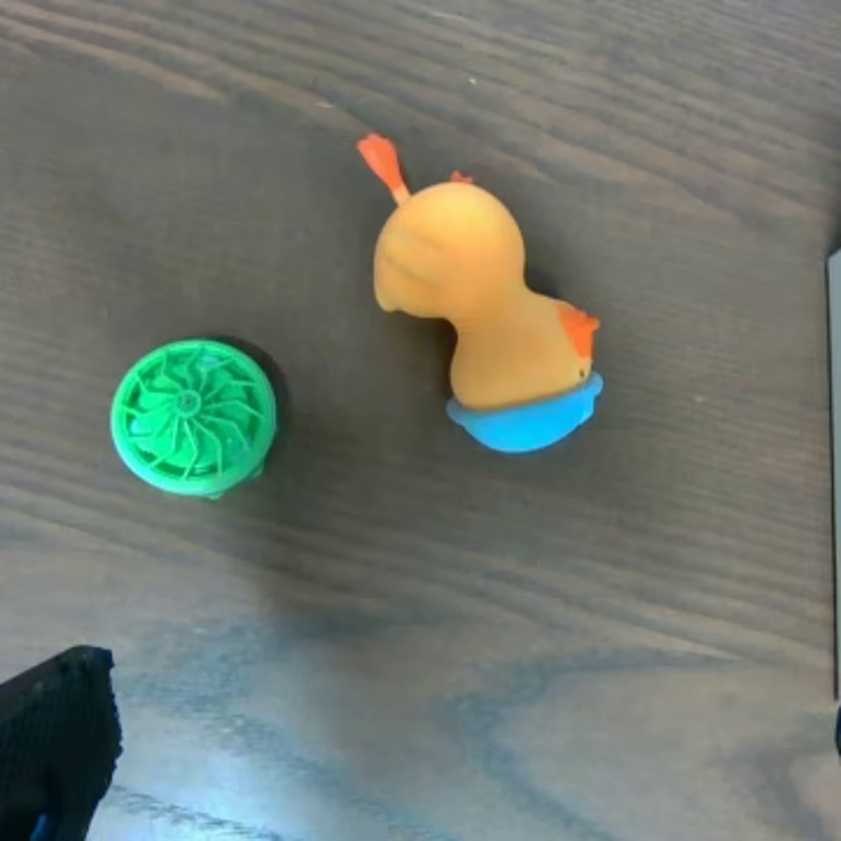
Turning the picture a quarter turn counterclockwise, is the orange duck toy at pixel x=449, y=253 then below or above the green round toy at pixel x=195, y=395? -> above
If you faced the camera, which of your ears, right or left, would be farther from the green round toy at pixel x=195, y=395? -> left
